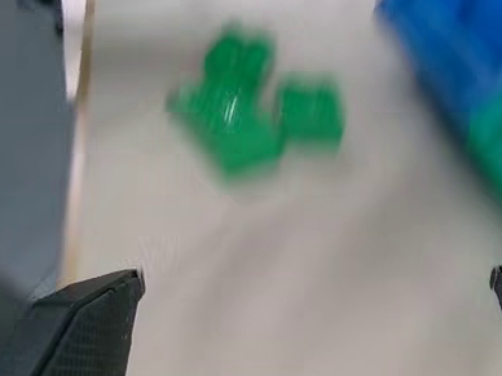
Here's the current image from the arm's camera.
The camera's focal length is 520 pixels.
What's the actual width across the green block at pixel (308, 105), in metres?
0.033 metres.
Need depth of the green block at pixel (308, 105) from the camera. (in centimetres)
25.2 centimetres.
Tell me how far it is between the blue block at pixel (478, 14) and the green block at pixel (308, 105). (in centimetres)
14.5 centimetres.
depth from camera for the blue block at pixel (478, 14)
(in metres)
0.316 metres.
